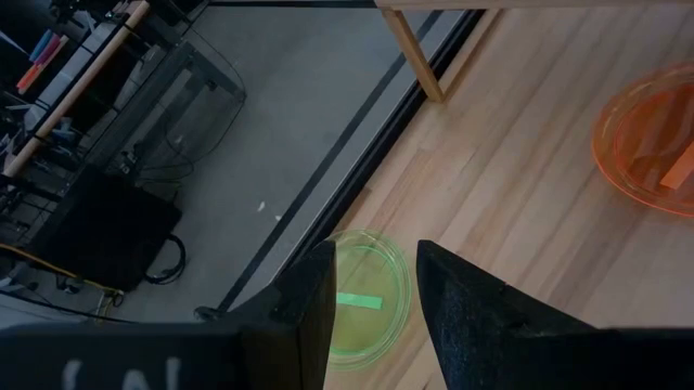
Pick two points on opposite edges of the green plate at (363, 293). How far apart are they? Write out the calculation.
True size ≈ 14.8 cm
Edge pixels: (370, 364), (371, 231)
Size in the image = sqrt((371 - 370)^2 + (364 - 231)^2) = 133 px
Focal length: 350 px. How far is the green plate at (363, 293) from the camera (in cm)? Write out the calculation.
Distance = focal length * true size / size in the image = 350 * 14.8 / 133 = 38.9 cm
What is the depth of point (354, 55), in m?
2.215
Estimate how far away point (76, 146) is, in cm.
253.5
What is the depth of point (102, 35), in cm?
223.0
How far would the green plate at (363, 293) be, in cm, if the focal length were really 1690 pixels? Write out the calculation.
Distance = focal length * true size / size in the image = 1690 * 14.8 / 133 = 188.1 cm
